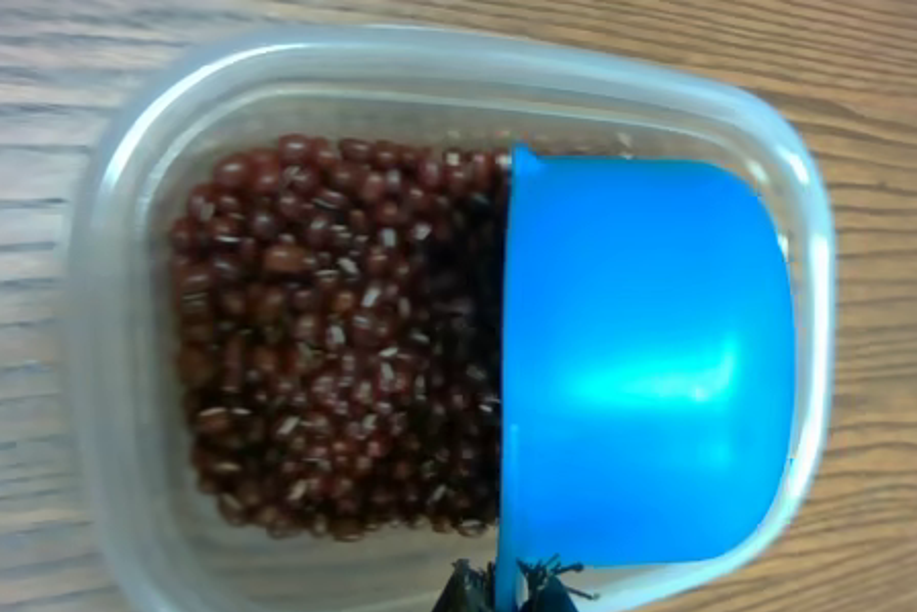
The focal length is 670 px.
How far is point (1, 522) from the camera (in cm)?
15.4
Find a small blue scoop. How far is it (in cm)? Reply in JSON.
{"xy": [647, 379], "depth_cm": 10.3}
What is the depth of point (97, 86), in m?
0.153
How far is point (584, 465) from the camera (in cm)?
10.3
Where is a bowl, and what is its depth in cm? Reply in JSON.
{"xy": [297, 610], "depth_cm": 18.7}
